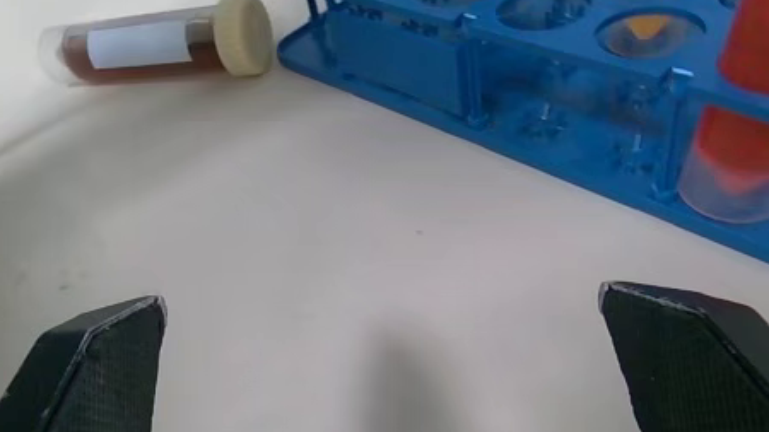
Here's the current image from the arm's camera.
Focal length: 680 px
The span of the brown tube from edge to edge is 2.9 cm.
